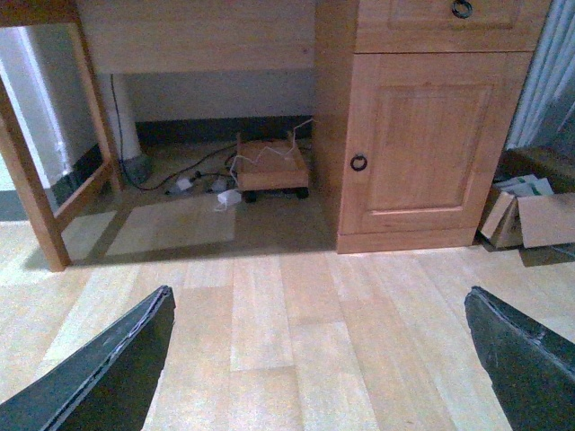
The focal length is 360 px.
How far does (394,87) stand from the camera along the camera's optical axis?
0.819m

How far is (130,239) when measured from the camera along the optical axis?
44.32 inches

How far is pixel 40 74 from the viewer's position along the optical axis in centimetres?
102.6

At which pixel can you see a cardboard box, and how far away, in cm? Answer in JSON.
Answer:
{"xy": [530, 215], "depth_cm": 95.3}

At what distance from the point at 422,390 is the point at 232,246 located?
64.0cm

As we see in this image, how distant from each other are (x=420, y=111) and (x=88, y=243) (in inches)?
40.36

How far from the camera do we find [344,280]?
94.4cm

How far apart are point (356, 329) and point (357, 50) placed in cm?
61.5

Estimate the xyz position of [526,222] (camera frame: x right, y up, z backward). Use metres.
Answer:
(0.644, -0.007, -0.954)

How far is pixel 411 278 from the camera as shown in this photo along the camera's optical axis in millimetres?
937

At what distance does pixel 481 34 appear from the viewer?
77.8cm

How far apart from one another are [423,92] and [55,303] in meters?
1.026

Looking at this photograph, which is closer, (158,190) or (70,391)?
(70,391)

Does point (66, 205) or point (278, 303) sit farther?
point (66, 205)

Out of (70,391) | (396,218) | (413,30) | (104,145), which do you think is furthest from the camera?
(104,145)

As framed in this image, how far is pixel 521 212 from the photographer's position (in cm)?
94.2

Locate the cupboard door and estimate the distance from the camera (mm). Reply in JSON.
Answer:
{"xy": [422, 135], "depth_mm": 885}

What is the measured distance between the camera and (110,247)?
1088 millimetres

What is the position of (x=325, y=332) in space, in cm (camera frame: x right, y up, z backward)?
(8.4, -25.2, -79.6)
